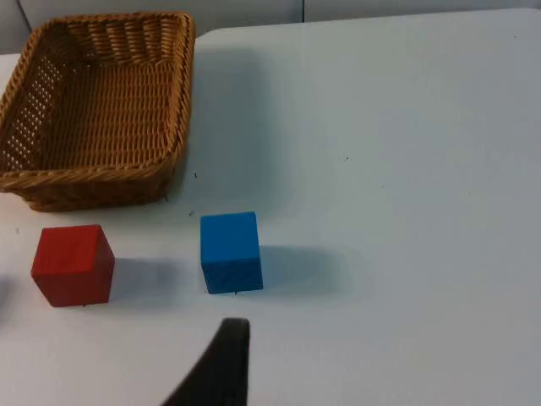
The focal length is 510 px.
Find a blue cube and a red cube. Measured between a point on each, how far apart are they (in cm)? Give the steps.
Blue cube: at (230, 243), depth: about 42.9 cm
Red cube: at (73, 261), depth: about 42.1 cm
Difference in the image plane: about 12.7 cm
Depth difference = 42.9 - 42.1 = 0.8 cm
Total distance = sqrt(difference in the image plane^2 + depth difference^2) = sqrt(12.7^2 + 0.8^2) = 12.7 cm
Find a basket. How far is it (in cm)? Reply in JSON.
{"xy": [95, 105], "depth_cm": 62.6}
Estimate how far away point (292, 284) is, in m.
0.458
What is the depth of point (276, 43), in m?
0.710
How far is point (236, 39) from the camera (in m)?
0.721
